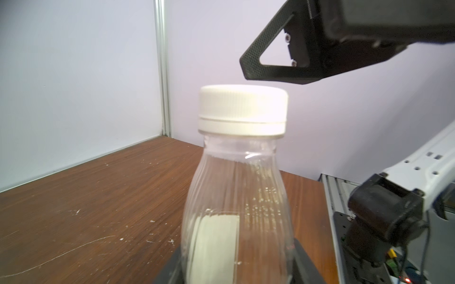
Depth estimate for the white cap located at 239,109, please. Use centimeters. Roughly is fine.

6

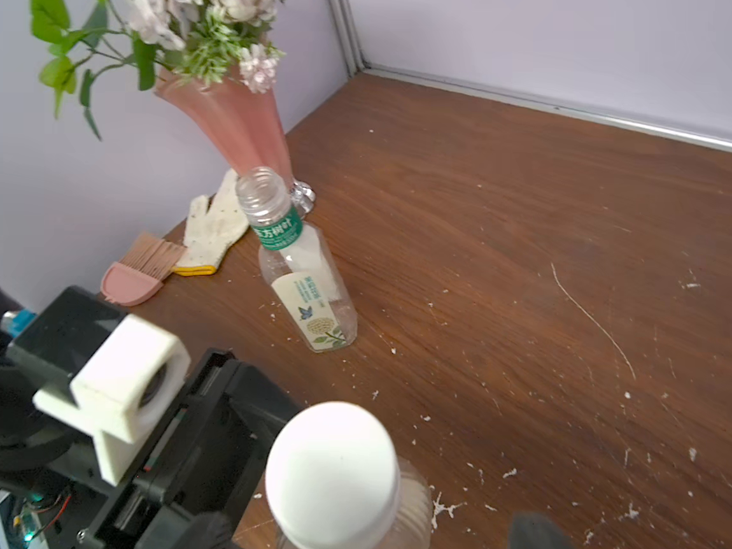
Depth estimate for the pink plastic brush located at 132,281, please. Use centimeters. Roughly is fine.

63

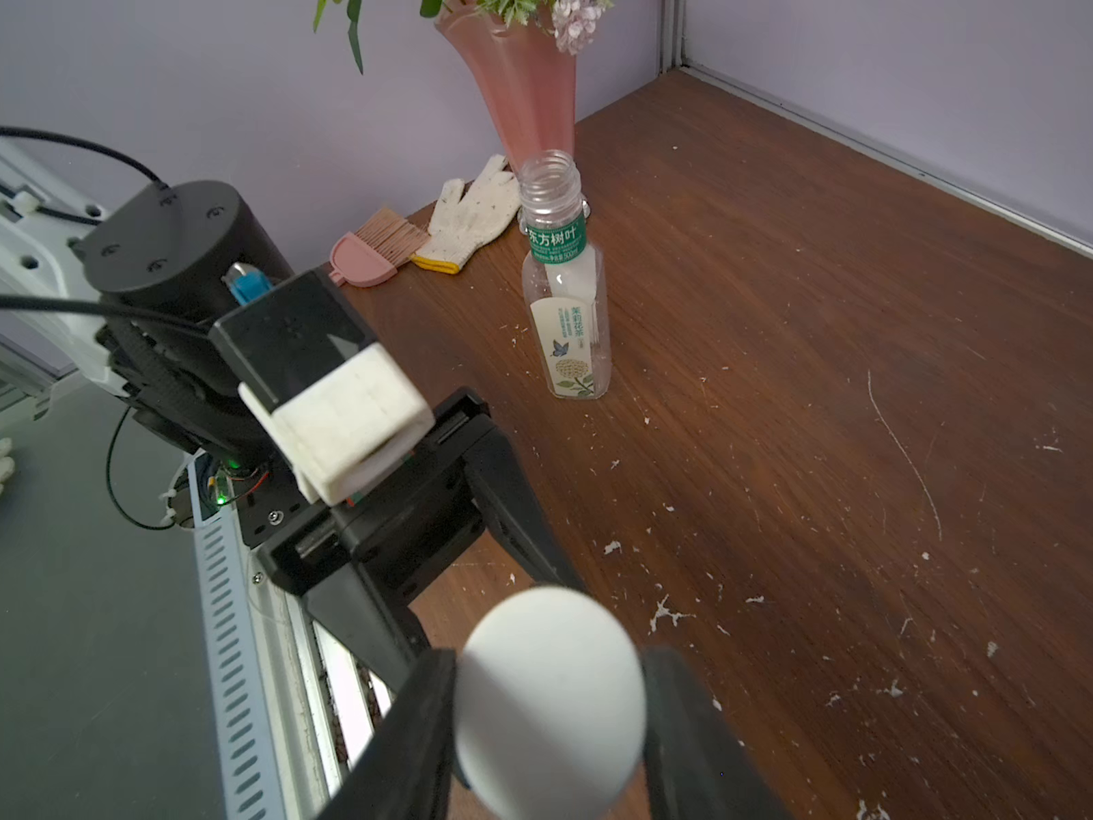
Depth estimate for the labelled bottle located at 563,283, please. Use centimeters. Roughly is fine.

33

